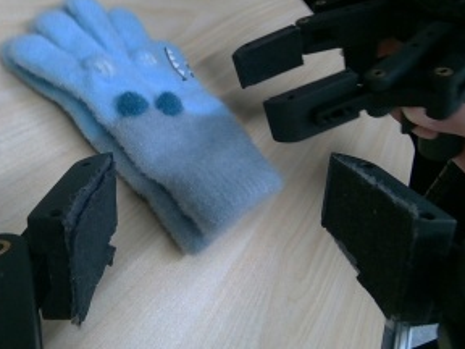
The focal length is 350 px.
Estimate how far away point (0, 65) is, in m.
0.15
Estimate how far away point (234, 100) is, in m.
0.23
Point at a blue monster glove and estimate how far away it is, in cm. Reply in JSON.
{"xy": [115, 75], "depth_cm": 15.2}
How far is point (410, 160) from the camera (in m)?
0.37
